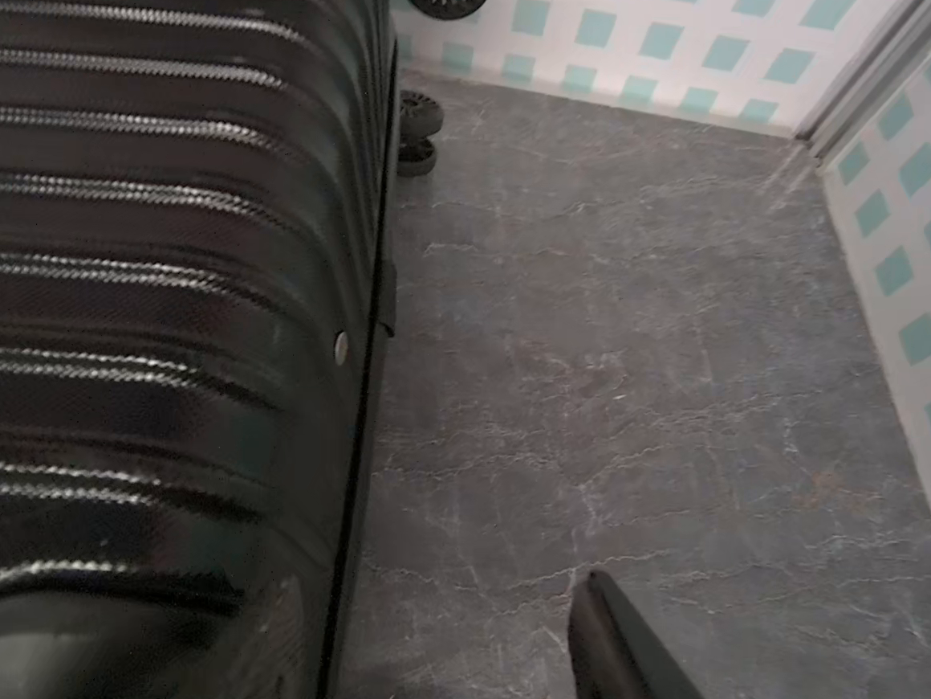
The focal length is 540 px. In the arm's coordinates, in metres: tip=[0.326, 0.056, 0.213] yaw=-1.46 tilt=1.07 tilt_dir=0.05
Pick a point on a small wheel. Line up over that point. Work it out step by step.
Small wheel: pixel (419, 156)
Spot straight below the gripper: (393, 684)
Gap right in the picture ≈ 0.001 m
Gap up in the picture ≈ 0.337 m
Picture right, in the arm's axes = (cos(yaw), sin(yaw)) = (cos(-1.46), sin(-1.46)) = (0.111, -0.994)
Picture up, in the arm's axes = (-sin(yaw), cos(yaw)) = (0.994, 0.111)
Move = gap right × picture right + gap up × picture up = 0.001 × (0.111, -0.994) + 0.337 × (0.994, 0.111) = (0.335, 0.036) m
New position = tip + move = (0.326, 0.056) + (0.335, 0.036) = (0.661, 0.092) m
Distance to move = √(0.335² + 0.036²) = 0.337 m
Lined up before the move (within 0.02 m)? 0.337 ≥ 0.02, so no
